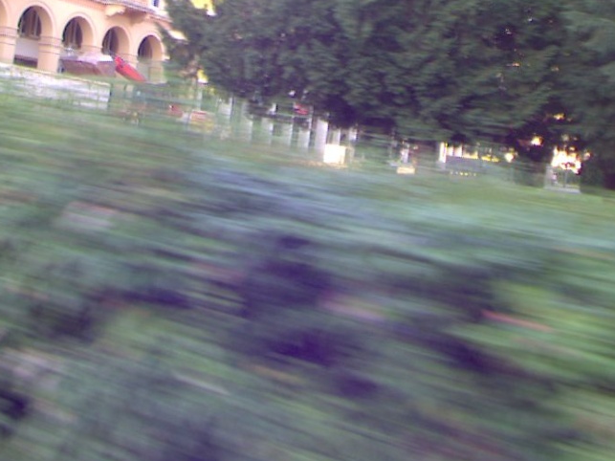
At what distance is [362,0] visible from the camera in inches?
686

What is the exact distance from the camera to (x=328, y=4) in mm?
19124

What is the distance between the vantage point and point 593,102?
19700mm

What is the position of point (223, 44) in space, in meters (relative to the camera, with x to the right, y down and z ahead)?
(-1.74, -3.69, 19.15)

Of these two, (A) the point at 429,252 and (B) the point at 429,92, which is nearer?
(A) the point at 429,252

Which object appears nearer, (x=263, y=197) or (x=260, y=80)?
(x=263, y=197)

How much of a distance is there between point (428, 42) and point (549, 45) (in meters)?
5.43

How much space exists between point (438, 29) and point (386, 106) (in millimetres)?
2113

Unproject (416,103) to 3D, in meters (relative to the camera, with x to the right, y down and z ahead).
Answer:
(2.24, -2.54, 19.61)

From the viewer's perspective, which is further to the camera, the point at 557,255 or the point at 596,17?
the point at 596,17

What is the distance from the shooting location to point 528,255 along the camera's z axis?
222 centimetres

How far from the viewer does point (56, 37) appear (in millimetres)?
46932

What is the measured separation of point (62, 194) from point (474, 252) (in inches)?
39.3

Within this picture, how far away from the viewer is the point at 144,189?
2265 mm

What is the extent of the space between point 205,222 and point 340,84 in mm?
17281

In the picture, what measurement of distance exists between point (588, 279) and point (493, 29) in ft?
56.5

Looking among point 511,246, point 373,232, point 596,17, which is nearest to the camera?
point 373,232

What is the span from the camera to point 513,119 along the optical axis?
63.5 ft

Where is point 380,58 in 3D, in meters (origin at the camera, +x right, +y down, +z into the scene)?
(1.42, -3.27, 18.57)

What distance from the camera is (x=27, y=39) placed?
4979cm

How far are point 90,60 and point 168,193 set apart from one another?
42713 mm

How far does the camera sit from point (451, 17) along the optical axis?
18.1m

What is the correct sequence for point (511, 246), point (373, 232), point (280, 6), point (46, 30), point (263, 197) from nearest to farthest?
point (373, 232), point (511, 246), point (263, 197), point (280, 6), point (46, 30)
